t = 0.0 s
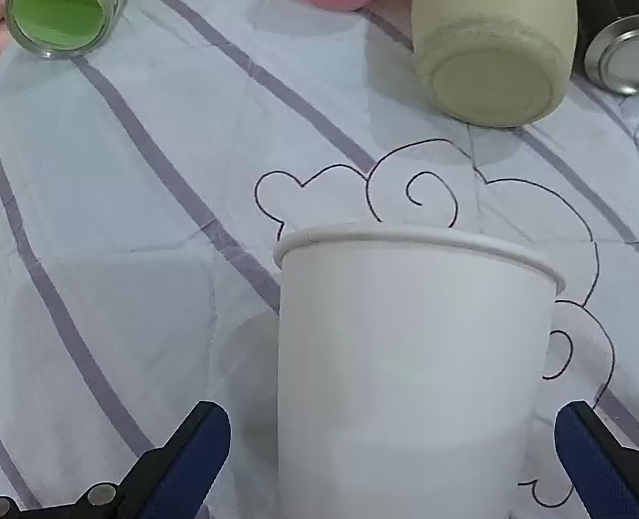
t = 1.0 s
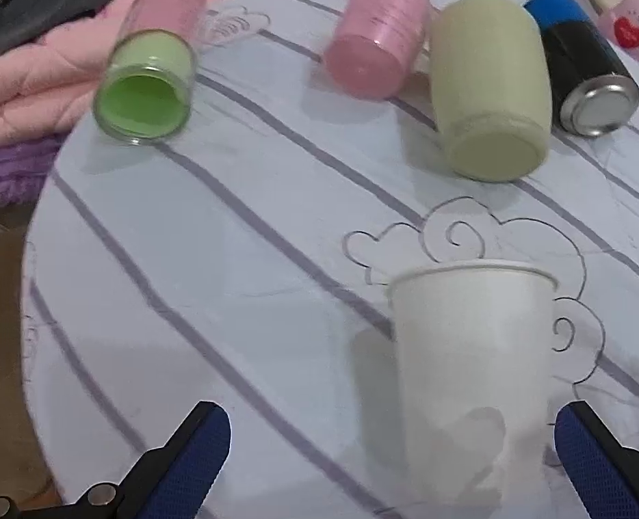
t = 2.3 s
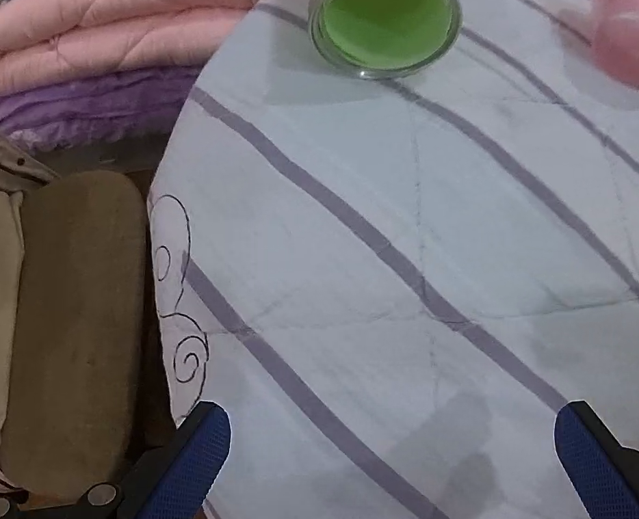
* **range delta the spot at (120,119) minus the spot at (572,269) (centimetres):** 64.4
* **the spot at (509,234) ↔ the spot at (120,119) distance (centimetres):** 86.3
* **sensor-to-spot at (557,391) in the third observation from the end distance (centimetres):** 12.8
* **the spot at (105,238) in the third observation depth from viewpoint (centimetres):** 51.7
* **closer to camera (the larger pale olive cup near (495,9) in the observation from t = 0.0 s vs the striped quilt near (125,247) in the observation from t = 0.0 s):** larger pale olive cup
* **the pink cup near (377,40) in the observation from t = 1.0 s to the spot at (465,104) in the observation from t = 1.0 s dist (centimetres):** 7.3
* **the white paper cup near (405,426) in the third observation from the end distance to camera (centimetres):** 7.6
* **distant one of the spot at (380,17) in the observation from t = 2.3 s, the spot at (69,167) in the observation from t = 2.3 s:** spot at (69,167) in the observation from t = 2.3 s
